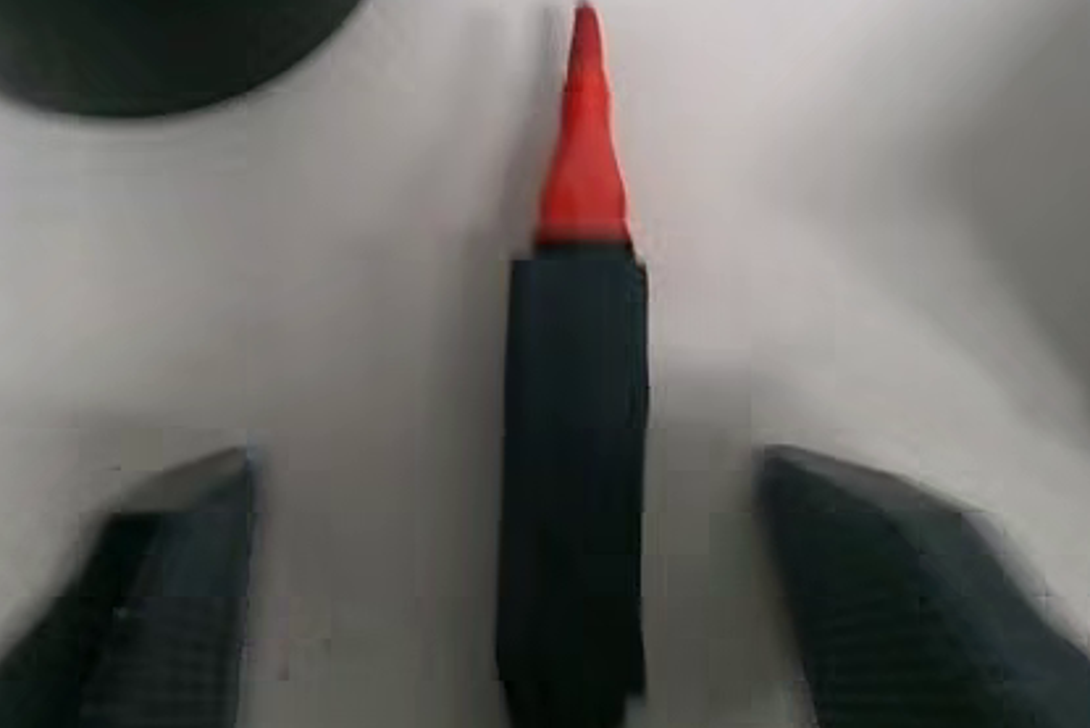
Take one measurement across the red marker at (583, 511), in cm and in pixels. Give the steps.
Real size ≈ 1.3 cm
Endpoints: (501, 510), (642, 512)
Size in the image = sqrt((642 - 501)^2 + (512 - 510)^2) = 141 px
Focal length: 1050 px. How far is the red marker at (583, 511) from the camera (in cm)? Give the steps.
Depth = focal length * real size / size in the image = 1050 * 1.3 / 141 = 9.7 cm
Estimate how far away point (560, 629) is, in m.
0.092
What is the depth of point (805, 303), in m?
0.107
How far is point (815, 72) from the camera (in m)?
0.113
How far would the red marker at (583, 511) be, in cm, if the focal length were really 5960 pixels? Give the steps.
Depth = focal length * real size / size in the image = 5960 * 1.3 / 141 = 55.0 cm
